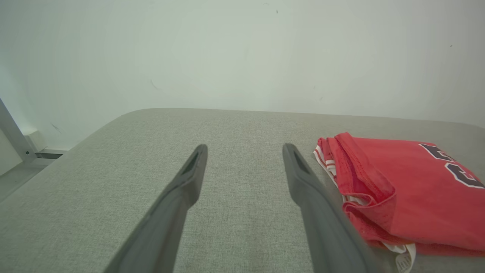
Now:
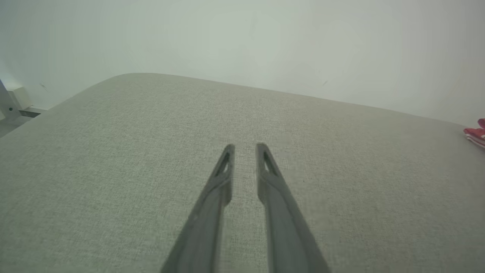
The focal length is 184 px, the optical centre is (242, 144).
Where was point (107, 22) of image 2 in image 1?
[113, 66]
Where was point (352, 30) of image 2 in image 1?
[340, 47]
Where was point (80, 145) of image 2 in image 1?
[96, 186]
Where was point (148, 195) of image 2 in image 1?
hidden
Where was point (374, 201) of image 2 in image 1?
hidden
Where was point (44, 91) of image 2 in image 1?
[58, 133]
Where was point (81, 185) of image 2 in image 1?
[99, 226]
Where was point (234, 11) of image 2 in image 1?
[227, 44]
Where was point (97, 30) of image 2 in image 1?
[104, 74]
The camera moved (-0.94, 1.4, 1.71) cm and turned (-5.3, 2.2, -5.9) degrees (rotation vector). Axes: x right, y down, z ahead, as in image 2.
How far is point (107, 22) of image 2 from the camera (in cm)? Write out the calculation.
Same point in image 1: (113, 66)
Lens distortion: too large to triangulate
Depth by eye ≈ 54.4 cm
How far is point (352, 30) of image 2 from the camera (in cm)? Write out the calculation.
Same point in image 1: (340, 47)
Lens distortion: small
Corrected for the turn = (340, 47) rotated by (5.3, -2.2, 5.9) degrees = (346, 37)
Parallax in y = 37 − 30 = 7 px, too small to triangulate
Depth by eye ≈ 52.6 cm
